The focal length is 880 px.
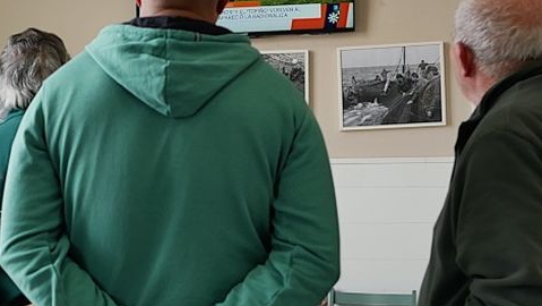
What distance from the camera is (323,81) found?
5.03m

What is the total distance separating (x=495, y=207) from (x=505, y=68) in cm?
31

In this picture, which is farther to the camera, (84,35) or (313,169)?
(84,35)

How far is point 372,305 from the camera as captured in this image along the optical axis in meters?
4.66

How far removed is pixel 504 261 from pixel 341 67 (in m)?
3.59

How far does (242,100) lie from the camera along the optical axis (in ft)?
4.51

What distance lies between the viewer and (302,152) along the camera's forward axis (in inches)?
55.4

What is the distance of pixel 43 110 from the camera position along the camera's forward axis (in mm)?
1383

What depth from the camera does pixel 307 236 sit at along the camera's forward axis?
137 centimetres

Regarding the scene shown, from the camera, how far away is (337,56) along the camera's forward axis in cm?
500

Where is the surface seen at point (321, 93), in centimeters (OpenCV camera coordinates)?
(28, -33, 503)

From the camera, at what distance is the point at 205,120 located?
4.44ft

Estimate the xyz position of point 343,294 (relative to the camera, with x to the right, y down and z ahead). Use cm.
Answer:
(38, 75, 473)

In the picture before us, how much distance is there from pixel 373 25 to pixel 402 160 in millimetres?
755

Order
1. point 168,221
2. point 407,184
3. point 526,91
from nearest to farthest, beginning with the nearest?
point 168,221 → point 526,91 → point 407,184

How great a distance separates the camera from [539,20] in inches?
65.2

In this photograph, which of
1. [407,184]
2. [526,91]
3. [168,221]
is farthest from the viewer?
[407,184]

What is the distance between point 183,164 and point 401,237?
370 cm

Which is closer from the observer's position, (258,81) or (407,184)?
(258,81)

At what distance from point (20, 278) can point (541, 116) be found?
0.89 metres

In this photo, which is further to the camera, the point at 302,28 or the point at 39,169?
the point at 302,28

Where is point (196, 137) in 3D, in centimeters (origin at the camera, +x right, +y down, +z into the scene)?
(-11, -2, 134)

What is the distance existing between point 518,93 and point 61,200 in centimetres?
80
